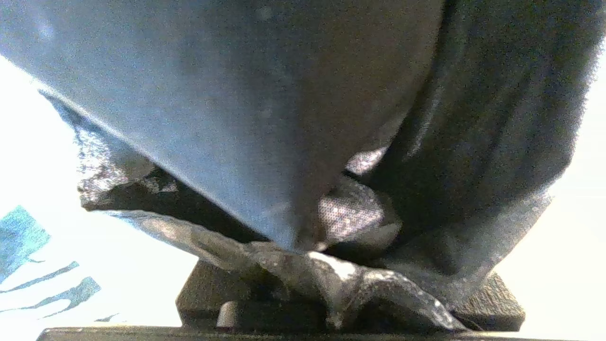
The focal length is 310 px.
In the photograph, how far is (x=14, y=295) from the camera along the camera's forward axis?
577 mm
